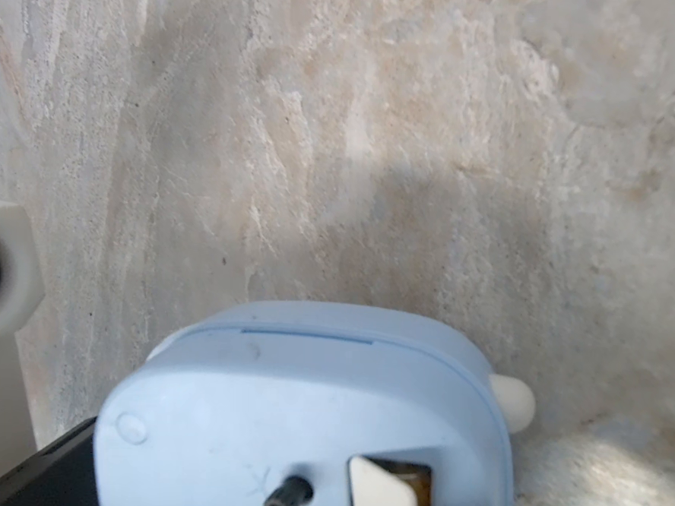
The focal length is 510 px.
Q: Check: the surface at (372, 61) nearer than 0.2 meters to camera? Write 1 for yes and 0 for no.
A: 1
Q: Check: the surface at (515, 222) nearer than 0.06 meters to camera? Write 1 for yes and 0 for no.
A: 0
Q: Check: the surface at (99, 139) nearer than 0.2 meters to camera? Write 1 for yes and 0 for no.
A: 0
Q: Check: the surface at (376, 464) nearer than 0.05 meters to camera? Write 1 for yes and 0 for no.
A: 0
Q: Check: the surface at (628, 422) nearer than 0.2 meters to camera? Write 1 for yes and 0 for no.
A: 1
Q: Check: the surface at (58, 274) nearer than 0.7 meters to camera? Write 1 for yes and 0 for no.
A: 1
